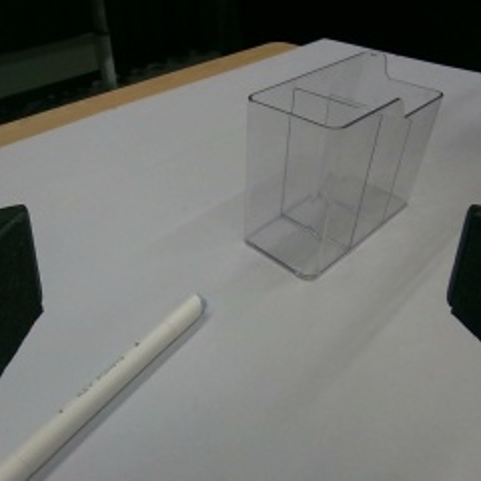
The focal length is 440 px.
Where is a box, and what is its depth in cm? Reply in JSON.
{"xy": [337, 167], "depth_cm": 22.7}
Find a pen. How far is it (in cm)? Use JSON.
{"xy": [97, 393], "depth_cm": 20.5}
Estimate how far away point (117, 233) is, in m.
0.319
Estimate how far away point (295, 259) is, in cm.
27.8
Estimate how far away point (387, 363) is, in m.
0.228
